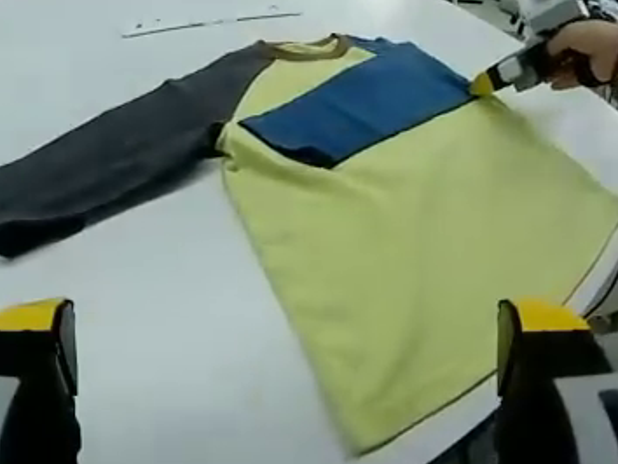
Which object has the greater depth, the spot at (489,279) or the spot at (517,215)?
the spot at (517,215)
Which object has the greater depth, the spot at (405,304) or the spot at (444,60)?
the spot at (444,60)
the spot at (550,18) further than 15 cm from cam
yes
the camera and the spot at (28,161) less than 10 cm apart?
no
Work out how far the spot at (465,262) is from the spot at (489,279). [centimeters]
about 2.3 cm
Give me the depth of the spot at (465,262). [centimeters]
about 24.8 cm
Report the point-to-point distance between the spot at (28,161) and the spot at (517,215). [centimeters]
about 42.3 cm
